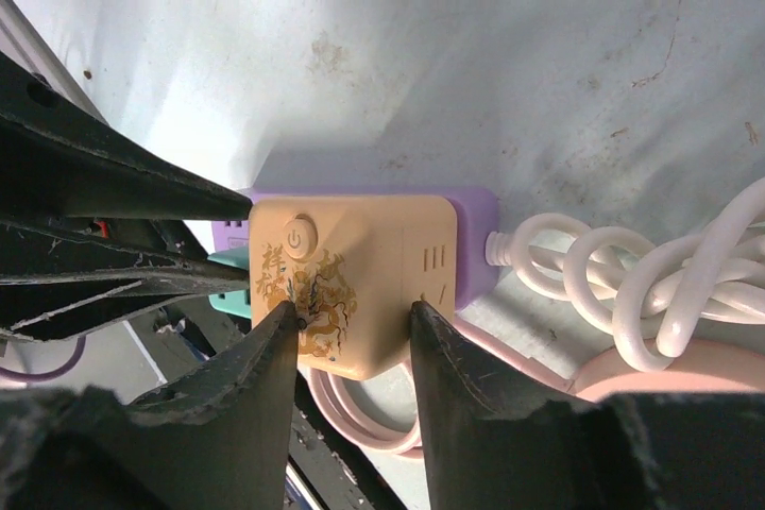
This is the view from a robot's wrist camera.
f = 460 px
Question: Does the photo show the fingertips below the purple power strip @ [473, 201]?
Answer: Yes.

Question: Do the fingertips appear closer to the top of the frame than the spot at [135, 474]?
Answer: Yes.

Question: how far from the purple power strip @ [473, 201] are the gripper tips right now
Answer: The purple power strip @ [473, 201] lies roughly 0.072 m from the fingertips.

